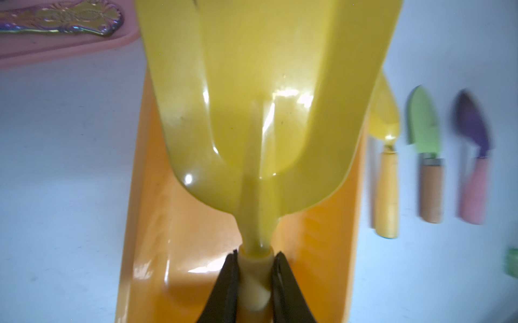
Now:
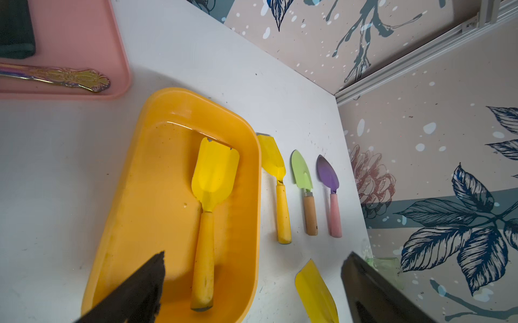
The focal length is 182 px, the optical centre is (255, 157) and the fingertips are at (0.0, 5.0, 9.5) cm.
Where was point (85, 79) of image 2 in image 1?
[87, 15]
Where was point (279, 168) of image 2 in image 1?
[391, 125]
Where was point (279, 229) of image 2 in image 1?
[378, 217]
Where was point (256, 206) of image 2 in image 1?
[354, 203]
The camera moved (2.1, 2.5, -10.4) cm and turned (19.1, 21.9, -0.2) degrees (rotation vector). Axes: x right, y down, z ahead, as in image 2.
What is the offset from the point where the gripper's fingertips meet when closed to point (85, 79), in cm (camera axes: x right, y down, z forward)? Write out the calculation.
In image 1: (87, 15)
Lens distortion: small
Without the rotation = (87, 15) rotated by (-19.1, -21.9, 0.2) degrees = (-39, 46)
Parallax in x = -39 - 85 = -124 px
Pixels from centre = -39 - 255 = -294 px
Depth = (focal length * move right - pixels from centre * move ahead) / parallax = (182 * 2.1 - (-294) * (-10.4)) / (-124) = (382.2 - 3057.6) / (-124) = -2675.4 / (-124) = 21.6 cm
Right of the camera ≈ -20.2 cm
Down from the camera ≈ -8.8 cm
Offset = (right, down, depth) - fingertips = (-20.2, -8.8, 21.6) - (0.0, 5.0, 9.5) = (-20.2, -13.8, 12.1) cm
If I closed now, would that point be between the fingertips? no
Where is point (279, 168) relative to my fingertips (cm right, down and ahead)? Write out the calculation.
In image 1: (391, 125)
Lens distortion: small
Without the rotation = (391, 125) rotated by (-19.1, -21.9, 0.2) degrees = (303, 187)
Parallax in x = 303 - 279 = 24 px
Pixels from centre = 303 - 255 = 48 px
Depth = (focal length * move right - pixels from centre * move ahead) / parallax = (182 * 2.1 - 48 * (-10.4)) / 24 = (382.2 - (-499.2)) / 24 = 881.4 / 24 = 36.7 cm
Right of the camera ≈ 4.8 cm
Down from the camera ≈ 2.0 cm
Offset = (right, down, depth) - fingertips = (4.8, 2.0, 36.7) - (0.0, 5.0, 9.5) = (4.8, -3.0, 27.2) cm
If I closed now, would that point be between the fingertips? no
